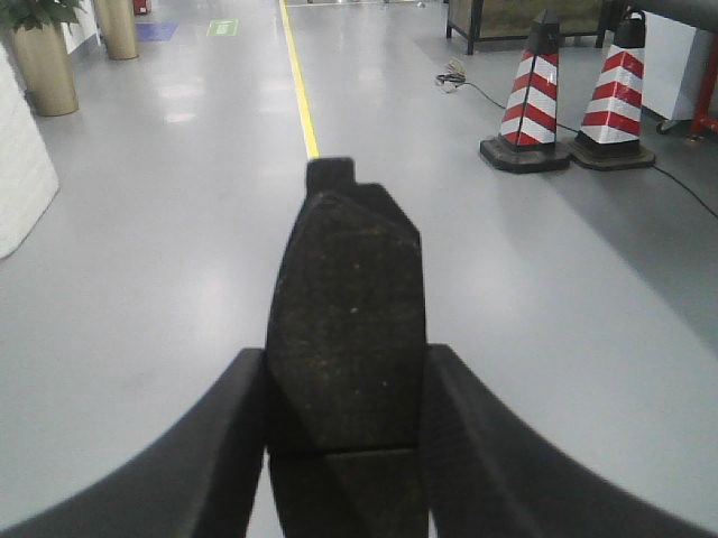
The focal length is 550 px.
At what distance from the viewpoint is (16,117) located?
217.6 cm

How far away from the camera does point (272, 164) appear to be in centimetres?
263.6

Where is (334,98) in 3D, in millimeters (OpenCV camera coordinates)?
(-67, -922, 3474)

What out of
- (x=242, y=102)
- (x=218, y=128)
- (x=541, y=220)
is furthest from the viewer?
(x=242, y=102)

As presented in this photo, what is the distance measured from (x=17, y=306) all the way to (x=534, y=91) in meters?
2.162

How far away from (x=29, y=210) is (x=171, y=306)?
87.0 centimetres

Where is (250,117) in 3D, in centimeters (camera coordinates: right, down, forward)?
(-55.1, -74.1, 321.3)

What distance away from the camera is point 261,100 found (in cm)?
344.8

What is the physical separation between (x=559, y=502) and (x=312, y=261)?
0.229 feet

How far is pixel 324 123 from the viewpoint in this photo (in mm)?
3105

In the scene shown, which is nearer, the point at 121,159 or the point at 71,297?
the point at 71,297

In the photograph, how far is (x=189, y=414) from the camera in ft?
0.340

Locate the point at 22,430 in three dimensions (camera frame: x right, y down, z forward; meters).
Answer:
(-0.787, 0.456, 1.358)

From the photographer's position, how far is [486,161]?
2597 millimetres

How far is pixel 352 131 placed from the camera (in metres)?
2.991

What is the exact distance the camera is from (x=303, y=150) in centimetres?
275.3

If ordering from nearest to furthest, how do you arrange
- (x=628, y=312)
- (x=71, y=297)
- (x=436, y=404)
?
(x=436, y=404) < (x=628, y=312) < (x=71, y=297)

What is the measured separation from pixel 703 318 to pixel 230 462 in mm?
1897

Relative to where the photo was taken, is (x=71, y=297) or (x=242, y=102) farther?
(x=242, y=102)

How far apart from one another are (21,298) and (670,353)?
1969 mm

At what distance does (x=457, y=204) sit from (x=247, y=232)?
2.812 ft

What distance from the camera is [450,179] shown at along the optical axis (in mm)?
2464

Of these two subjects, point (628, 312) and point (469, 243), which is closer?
point (628, 312)
